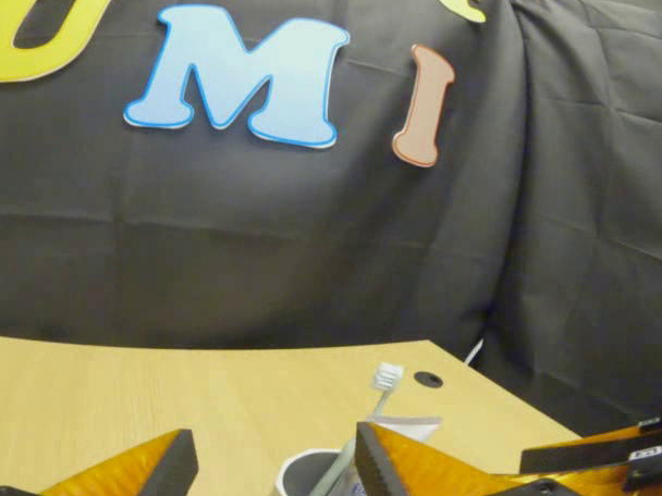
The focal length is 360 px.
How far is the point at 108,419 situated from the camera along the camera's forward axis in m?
0.301

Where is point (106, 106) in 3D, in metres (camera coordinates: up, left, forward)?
(0.308, 0.391, 0.487)

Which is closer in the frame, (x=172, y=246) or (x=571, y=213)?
(x=172, y=246)

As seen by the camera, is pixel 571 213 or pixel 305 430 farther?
pixel 571 213

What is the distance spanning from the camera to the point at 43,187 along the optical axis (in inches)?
18.25

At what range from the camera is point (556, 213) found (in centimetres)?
85.2

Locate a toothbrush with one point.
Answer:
(387, 379)

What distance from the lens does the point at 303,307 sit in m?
0.764

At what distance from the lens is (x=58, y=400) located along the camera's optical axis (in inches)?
11.43

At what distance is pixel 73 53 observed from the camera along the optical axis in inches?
16.46

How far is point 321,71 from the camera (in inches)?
25.77

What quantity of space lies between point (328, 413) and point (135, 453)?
0.408 m

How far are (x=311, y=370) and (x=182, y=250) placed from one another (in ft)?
1.148

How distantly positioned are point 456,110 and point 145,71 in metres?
0.744

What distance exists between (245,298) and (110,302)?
0.922 ft

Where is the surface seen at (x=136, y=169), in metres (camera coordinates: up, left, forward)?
(0.171, 0.344, 0.545)

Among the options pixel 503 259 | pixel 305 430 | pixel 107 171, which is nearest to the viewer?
pixel 305 430

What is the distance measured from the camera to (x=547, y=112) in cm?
87.8
